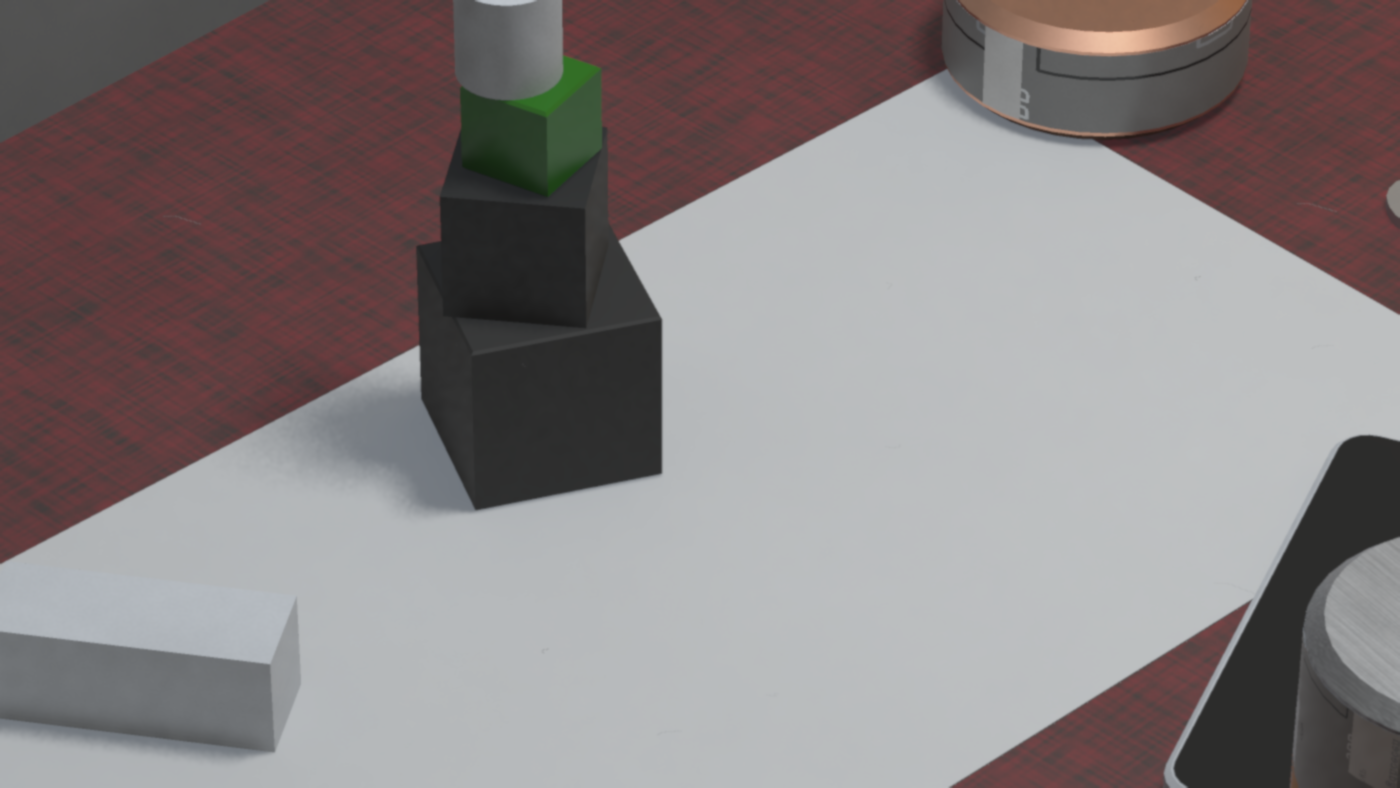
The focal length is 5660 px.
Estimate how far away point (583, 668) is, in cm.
136.3
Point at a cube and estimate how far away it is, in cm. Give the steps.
Pixel: (535, 131)
Endpoints: (461, 126), (601, 126)
Size in the image = 601 − 461 = 140 px
True size ≈ 3.5 cm
Depth = focal length × true size / size in the image = 5660 × 3.5 / 140 = 141.5 cm
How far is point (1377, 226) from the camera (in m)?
1.514
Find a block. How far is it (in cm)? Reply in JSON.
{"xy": [545, 390], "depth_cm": 139.7}
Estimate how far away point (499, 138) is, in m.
1.371
